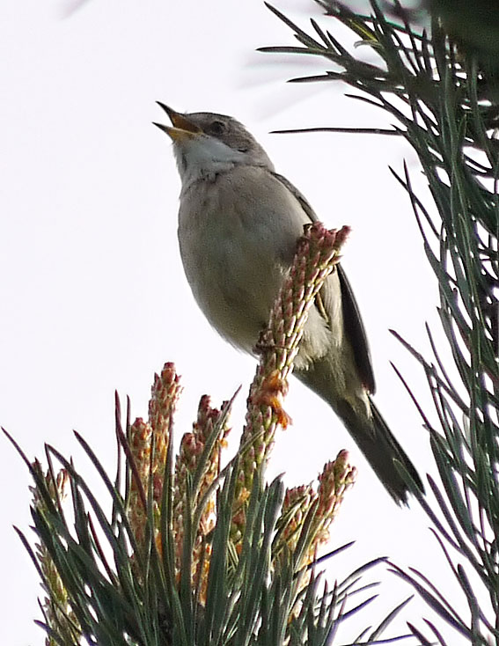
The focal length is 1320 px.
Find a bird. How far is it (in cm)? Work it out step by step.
Pixel: (256, 267)
Opposite edges: (157, 101), (404, 502)
Size in the image = sqrt((404 - 157)**2 + (502 - 101)**2) = 471 px
Real size ~ 13.5 cm
Distance = focal length * real size / size in the image = 1320 * 13.5 / 471 = 37.8 cm
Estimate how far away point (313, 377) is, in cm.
40.2
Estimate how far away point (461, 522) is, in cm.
19.6
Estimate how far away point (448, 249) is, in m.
0.203
